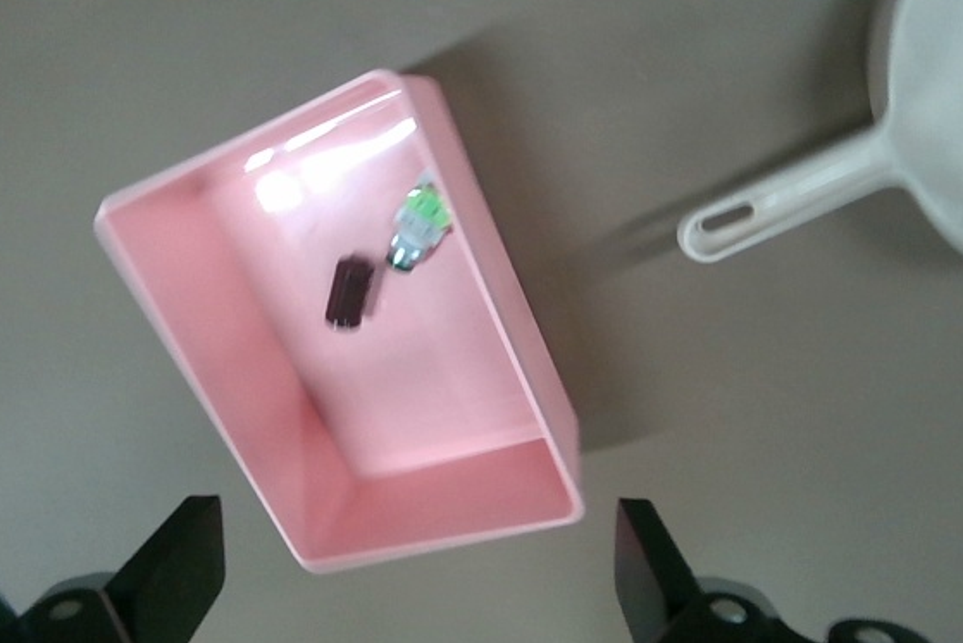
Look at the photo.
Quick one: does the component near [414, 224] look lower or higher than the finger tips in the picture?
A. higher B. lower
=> A.
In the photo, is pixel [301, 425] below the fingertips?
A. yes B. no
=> B.
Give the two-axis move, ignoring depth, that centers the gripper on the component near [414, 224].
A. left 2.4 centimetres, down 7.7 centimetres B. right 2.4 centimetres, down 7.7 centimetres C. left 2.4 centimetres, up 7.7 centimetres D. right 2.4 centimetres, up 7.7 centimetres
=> C.
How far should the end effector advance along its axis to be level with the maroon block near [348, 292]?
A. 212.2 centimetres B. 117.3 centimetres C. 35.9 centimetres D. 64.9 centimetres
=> C.
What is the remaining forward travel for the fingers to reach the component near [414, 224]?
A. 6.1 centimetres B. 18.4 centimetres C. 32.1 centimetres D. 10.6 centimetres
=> C.
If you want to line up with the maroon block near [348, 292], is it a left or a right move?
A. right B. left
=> B.
